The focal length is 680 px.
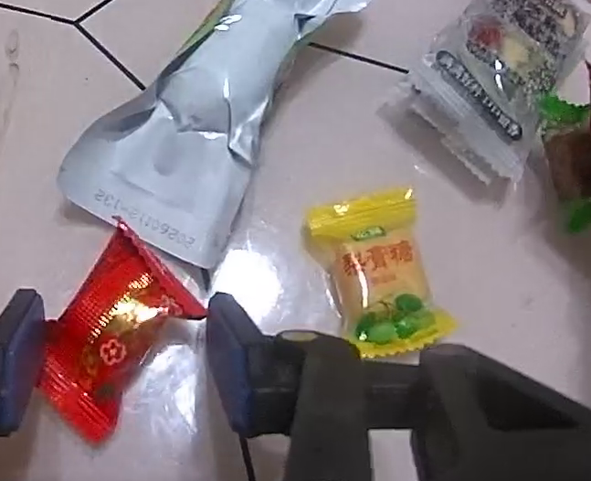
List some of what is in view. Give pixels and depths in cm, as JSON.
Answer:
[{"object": "yellow candy", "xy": [380, 275], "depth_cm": 18.1}, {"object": "grey packet", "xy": [494, 56], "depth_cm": 20.2}, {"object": "silver pouch", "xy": [211, 92], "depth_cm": 17.9}, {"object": "bright red candy", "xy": [120, 339], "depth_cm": 16.0}, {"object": "green-wrapped candy", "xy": [572, 161], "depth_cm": 19.6}]

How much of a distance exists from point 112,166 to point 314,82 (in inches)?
2.92

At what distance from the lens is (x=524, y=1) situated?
0.212 meters

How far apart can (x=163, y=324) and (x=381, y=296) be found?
0.187 ft

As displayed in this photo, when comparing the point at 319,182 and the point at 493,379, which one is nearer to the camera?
the point at 493,379

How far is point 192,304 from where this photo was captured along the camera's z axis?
0.167 m

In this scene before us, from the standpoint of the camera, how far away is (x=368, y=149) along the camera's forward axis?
0.688 feet

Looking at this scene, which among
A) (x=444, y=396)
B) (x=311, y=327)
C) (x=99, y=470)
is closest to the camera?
(x=444, y=396)

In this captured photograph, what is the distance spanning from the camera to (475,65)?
20.0cm

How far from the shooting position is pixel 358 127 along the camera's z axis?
0.212m

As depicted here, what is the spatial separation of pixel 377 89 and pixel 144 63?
7.6 cm

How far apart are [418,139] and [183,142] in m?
0.079

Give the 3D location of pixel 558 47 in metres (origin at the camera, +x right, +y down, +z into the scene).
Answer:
(0.090, -0.059, 0.209)

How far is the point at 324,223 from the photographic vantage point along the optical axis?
0.189m

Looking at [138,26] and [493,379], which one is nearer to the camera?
[493,379]

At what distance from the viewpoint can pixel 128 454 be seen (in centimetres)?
16.8

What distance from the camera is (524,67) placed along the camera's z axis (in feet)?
0.666

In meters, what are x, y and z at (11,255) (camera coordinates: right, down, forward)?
(-0.078, 0.005, 0.178)
